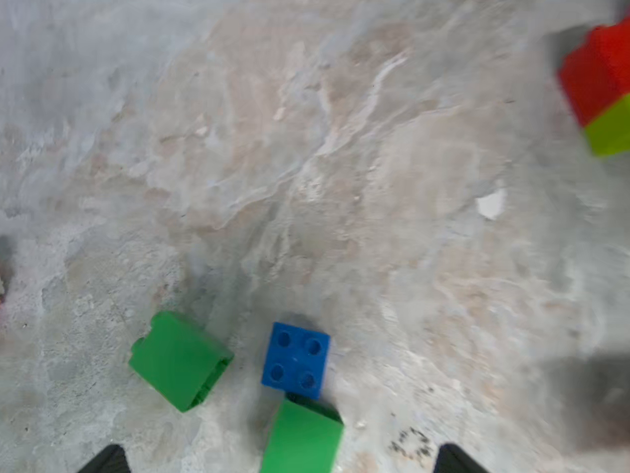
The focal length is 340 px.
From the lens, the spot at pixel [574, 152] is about 0.228 m away.
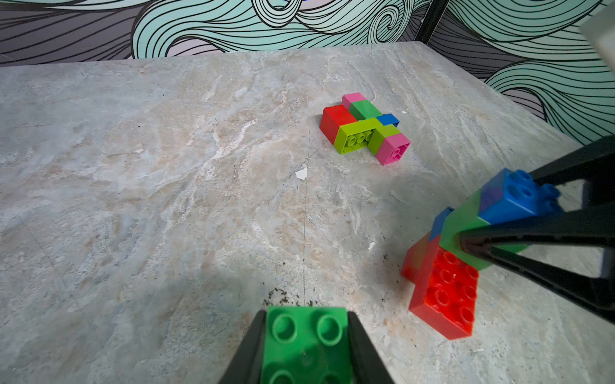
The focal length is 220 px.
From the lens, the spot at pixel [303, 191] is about 0.255 m away.
